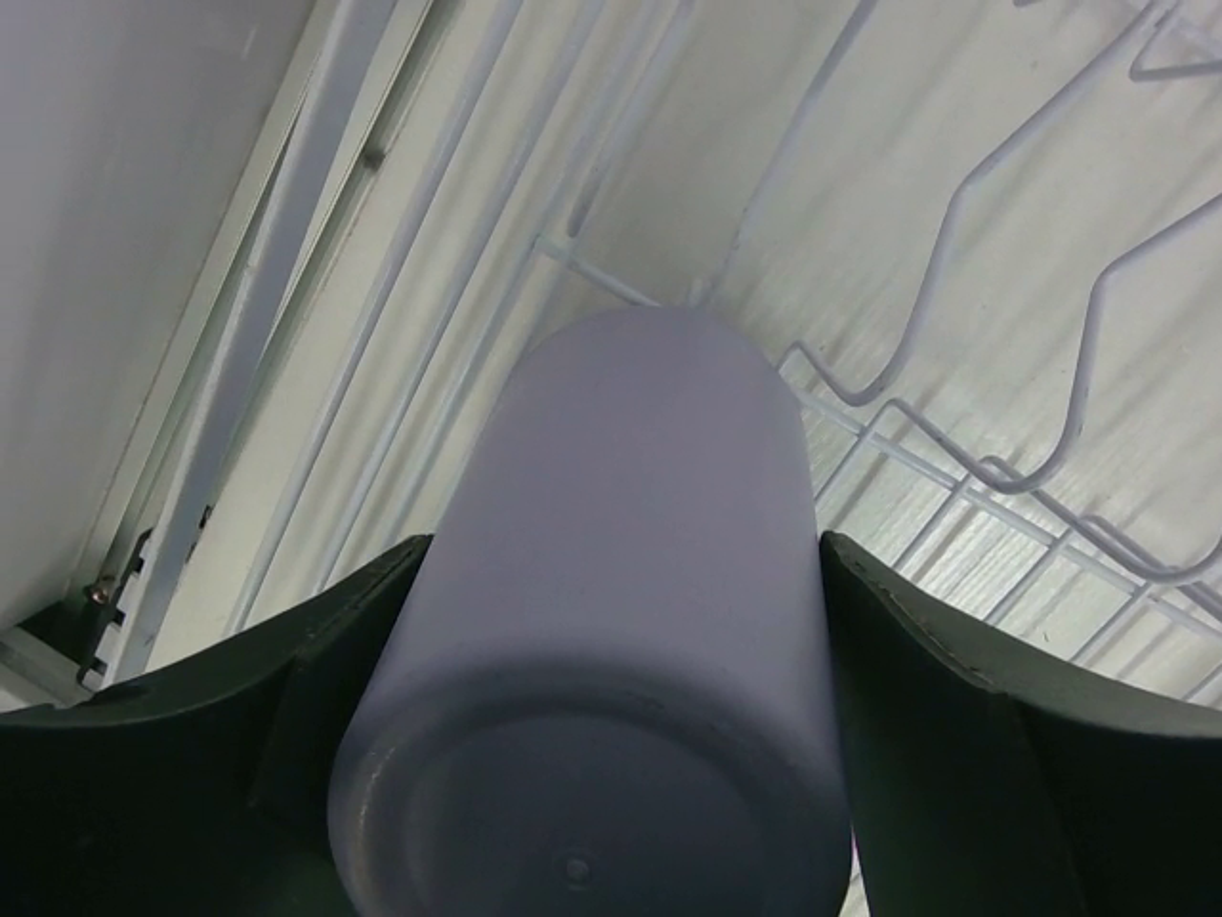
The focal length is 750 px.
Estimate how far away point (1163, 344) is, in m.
0.20
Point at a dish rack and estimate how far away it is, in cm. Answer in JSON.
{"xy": [510, 144], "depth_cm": 21.1}
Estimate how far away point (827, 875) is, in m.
0.09
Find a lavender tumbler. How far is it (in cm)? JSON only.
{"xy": [592, 730], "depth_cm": 8.2}
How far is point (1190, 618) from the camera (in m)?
0.22
